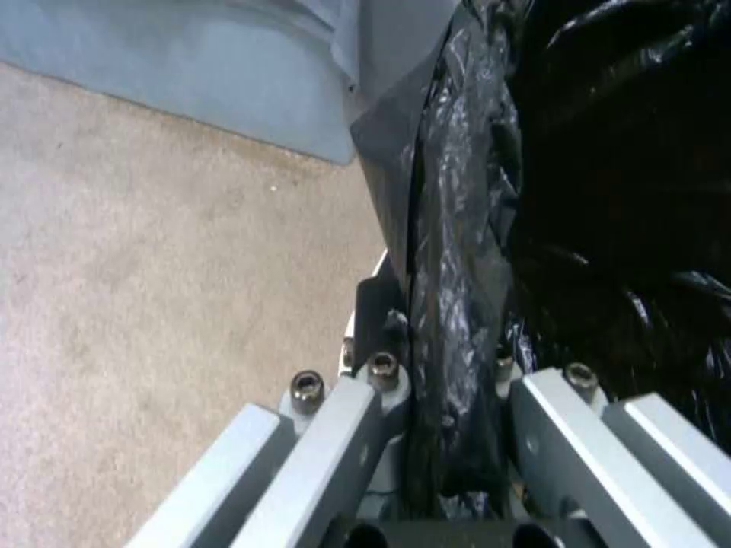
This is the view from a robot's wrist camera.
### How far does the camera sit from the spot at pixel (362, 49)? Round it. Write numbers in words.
thirty-nine centimetres

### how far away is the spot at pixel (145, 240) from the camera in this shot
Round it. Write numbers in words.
fifty centimetres

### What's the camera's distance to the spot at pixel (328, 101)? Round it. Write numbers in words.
forty-six centimetres

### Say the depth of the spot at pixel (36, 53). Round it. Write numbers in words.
fifty-nine centimetres

